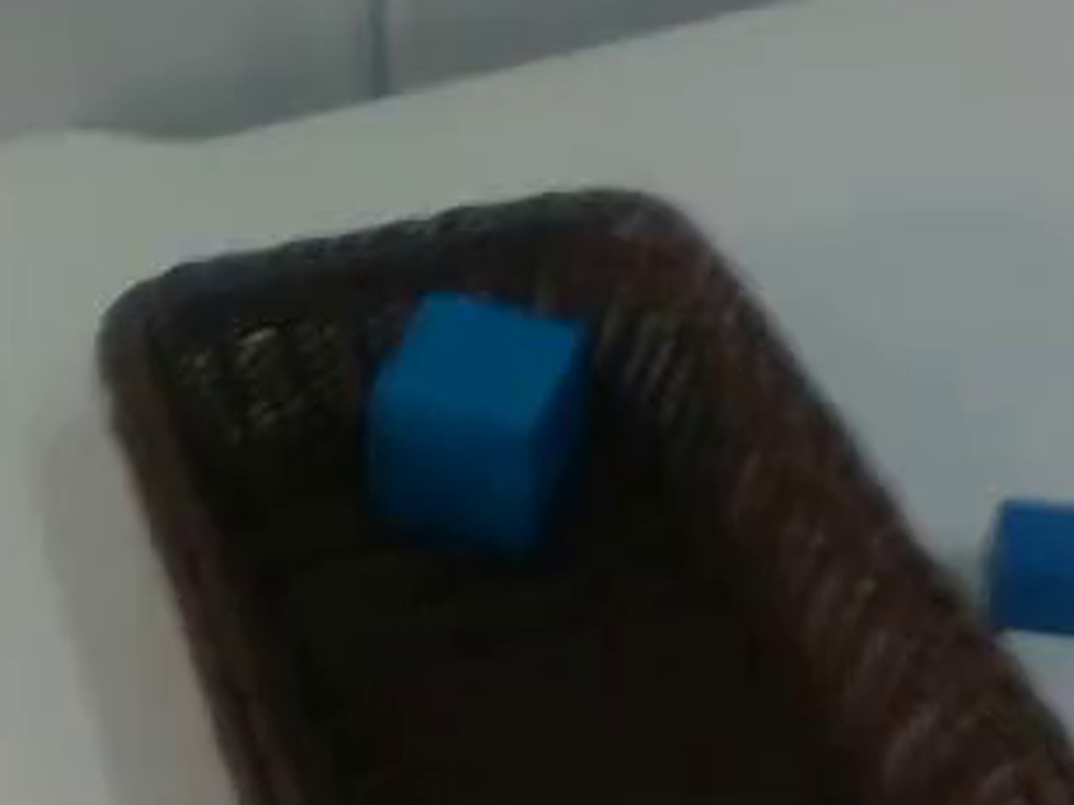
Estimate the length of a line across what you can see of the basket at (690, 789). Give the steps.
Physical span ≈ 19.0 cm
Opposite edges: (224, 744), (903, 527)
Apparent span = √((903 - 224)² + (744 - 527)²) = 713 px
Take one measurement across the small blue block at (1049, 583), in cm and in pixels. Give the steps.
Physical span ≈ 3.6 cm
Opposite edges: (1046, 630), (1055, 504)
Apparent span = √((1055 - 1046)² + (630 - 504)²) = 126 px
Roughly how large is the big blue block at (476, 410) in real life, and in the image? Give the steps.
Physical span ≈ 7.1 cm
Opposite edges: (450, 542), (497, 305)
Apparent span = √((497 - 450)² + (542 - 305)²) = 242 px
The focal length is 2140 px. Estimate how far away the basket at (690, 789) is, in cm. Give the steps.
Distance = focal length · physical span / apparent span = 2140 · 19.0 / 713 = 57.0 cm
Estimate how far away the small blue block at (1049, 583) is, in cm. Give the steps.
Distance = focal length · physical span / apparent span = 2140 · 3.6 / 126 = 61.1 cm
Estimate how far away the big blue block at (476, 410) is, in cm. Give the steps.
Distance = focal length · physical span / apparent span = 2140 · 7.1 / 242 = 62.8 cm
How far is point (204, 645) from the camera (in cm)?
54.1
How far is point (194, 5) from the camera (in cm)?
81.5
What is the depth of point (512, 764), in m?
0.582
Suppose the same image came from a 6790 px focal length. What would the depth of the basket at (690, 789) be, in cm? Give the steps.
Distance = focal length · physical span / apparent span = 6790 · 19.0 / 713 = 180.9 cm
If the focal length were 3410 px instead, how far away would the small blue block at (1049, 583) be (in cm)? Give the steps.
Distance = focal length · physical span / apparent span = 3410 · 3.6 / 126 = 97.4 cm
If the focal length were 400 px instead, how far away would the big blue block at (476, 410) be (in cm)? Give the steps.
Distance = focal length · physical span / apparent span = 400 · 7.1 / 242 = 11.7 cm
